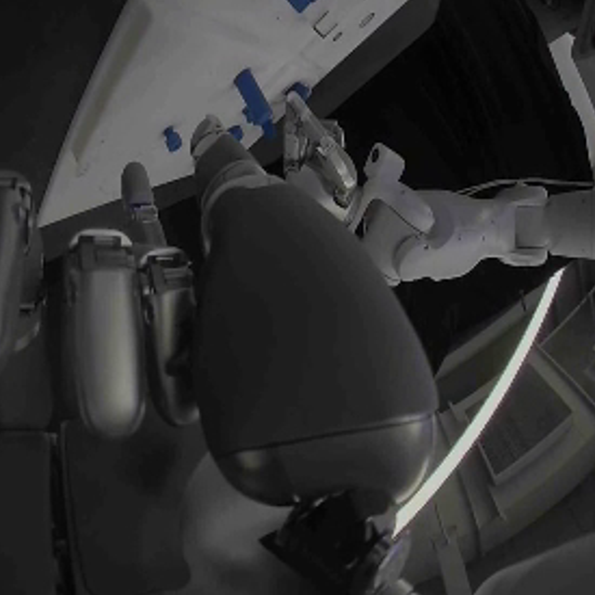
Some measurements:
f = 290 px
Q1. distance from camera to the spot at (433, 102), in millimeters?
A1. 1219 mm

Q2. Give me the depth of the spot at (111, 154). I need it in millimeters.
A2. 168 mm

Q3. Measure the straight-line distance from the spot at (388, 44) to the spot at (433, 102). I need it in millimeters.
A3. 918 mm

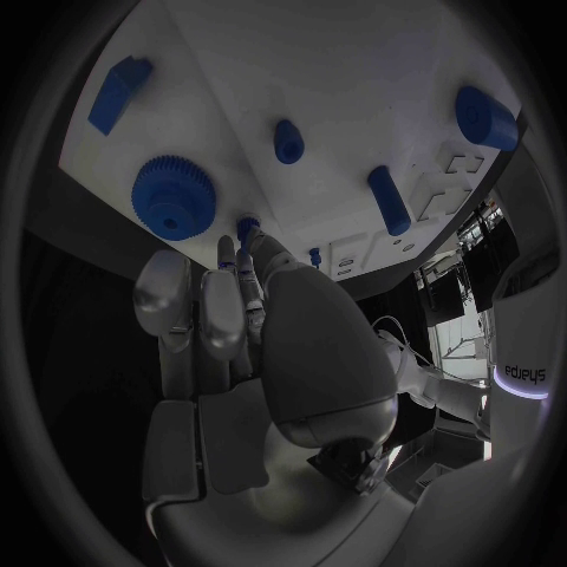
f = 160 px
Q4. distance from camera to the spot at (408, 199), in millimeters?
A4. 129 mm

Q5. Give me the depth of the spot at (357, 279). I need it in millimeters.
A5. 368 mm

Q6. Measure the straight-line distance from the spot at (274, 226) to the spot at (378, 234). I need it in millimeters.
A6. 141 mm

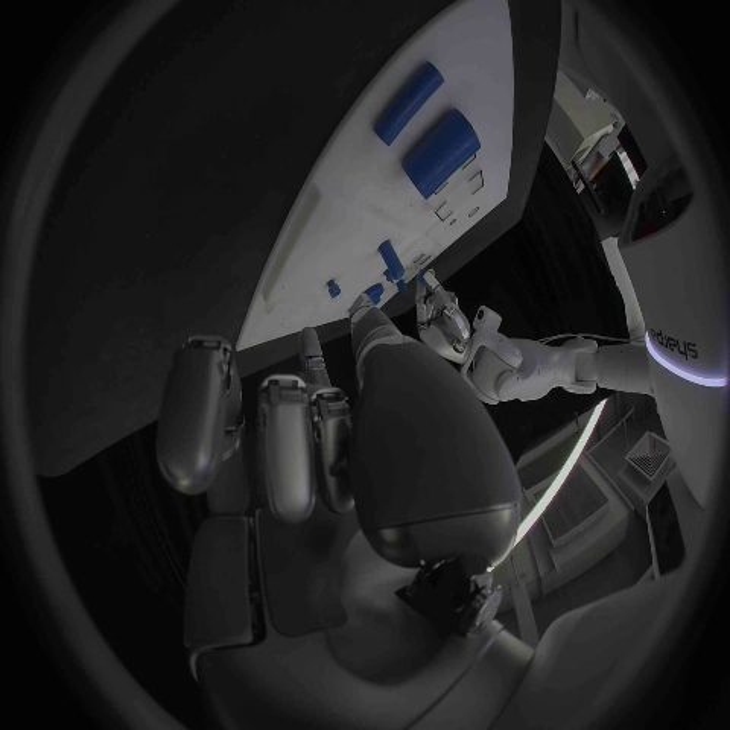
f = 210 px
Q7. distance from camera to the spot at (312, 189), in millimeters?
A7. 121 mm

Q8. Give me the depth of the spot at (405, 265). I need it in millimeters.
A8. 339 mm

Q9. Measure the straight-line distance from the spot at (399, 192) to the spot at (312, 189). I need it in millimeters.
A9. 98 mm

